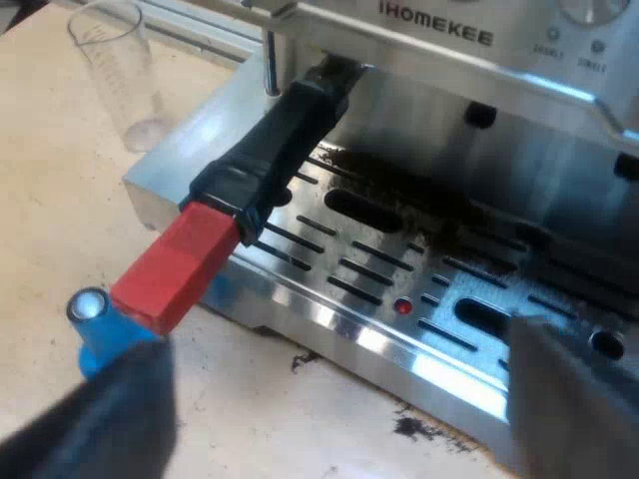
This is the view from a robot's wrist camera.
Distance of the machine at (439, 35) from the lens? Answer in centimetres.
About 20.1 centimetres.
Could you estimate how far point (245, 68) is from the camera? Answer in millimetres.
About 503 millimetres.
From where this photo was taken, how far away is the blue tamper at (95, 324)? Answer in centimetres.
About 34.3 centimetres.
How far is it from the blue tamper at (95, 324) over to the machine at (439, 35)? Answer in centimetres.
About 24.6 centimetres.
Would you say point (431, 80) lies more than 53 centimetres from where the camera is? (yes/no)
No.
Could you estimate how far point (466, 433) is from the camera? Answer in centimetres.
About 34.9 centimetres.
